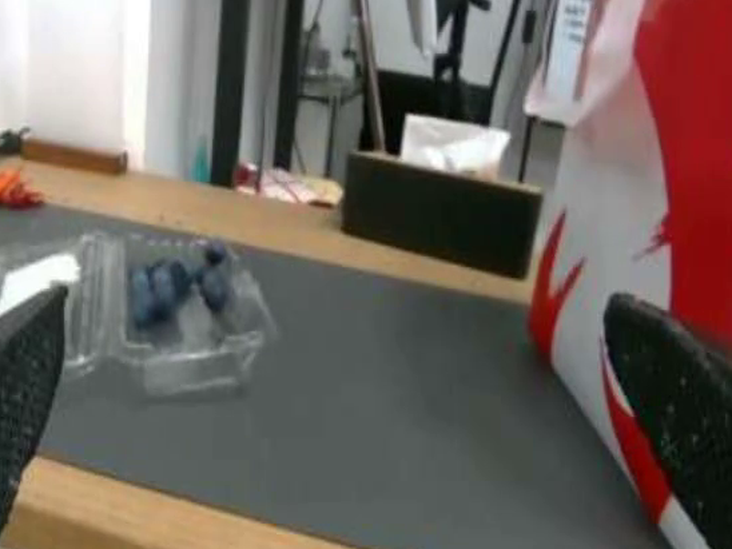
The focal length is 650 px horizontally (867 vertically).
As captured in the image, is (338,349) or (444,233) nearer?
(338,349)

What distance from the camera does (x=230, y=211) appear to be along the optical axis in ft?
2.655

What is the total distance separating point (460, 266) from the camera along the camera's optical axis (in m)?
0.770

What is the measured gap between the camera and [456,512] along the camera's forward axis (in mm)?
343

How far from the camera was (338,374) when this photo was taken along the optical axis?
0.459m

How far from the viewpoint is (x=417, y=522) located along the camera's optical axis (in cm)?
32.9

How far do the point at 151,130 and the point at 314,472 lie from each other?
71.7cm

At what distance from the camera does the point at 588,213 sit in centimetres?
46.1

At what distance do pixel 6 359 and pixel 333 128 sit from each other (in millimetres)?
1927

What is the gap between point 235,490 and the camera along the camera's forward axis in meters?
0.322

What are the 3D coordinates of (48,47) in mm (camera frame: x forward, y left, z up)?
(876, 456, 246)

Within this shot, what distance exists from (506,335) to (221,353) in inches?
11.25

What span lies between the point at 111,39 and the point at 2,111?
0.232 m

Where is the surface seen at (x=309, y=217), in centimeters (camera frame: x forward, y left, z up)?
(85.0, 7.8, 5.6)

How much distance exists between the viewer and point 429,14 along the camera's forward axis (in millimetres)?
1344

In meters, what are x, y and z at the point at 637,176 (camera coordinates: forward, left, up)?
(0.399, -0.156, 0.042)

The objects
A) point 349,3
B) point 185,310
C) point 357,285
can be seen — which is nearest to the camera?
point 185,310

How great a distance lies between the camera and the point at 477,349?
54.9 cm

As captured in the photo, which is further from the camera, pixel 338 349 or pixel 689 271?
pixel 338 349

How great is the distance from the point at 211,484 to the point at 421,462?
12.4cm

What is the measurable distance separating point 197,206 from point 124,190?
10.2 cm

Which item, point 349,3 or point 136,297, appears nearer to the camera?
point 136,297

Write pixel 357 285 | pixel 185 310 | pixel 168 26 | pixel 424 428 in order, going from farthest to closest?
pixel 168 26 → pixel 357 285 → pixel 185 310 → pixel 424 428
